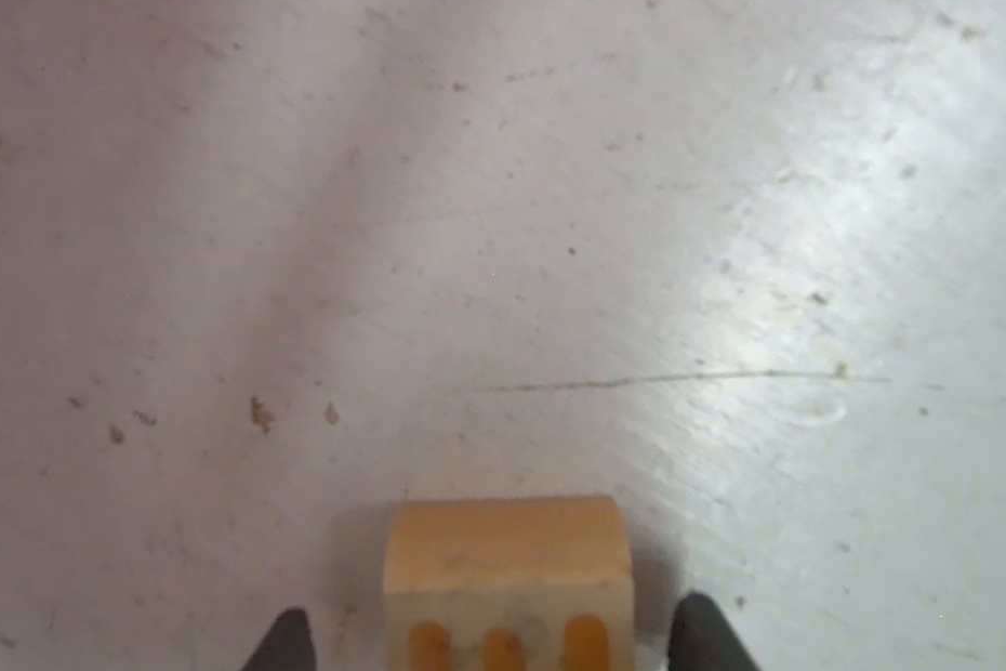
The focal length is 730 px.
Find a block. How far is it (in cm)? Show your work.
Position in the image: (507, 578)
Endpoints: (387, 644), (633, 640)
Apparent size = √((633 − 387)² + (644 − 640)²) = 246 px
Actual size ≈ 2.9 cm
Distance from the camera = focal length × actual size / apparent size = 730 × 2.9 / 246 = 8.6 cm
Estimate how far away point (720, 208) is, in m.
0.087
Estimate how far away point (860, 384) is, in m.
0.091
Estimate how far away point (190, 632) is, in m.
0.106
